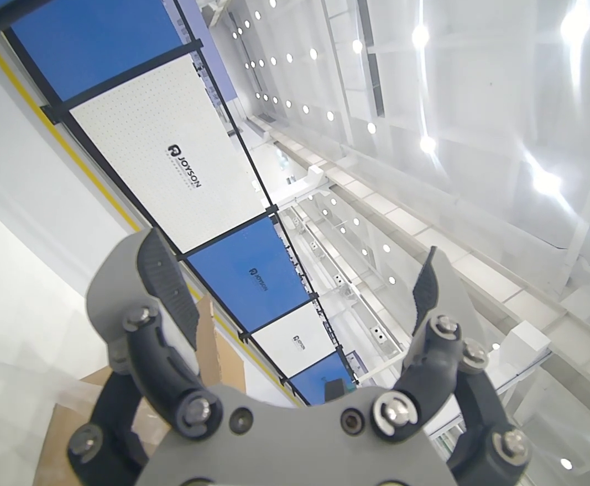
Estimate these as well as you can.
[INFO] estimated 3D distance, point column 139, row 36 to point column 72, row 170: 1.0 m
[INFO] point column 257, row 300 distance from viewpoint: 3.3 m
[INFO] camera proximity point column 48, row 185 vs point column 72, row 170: point column 48, row 185
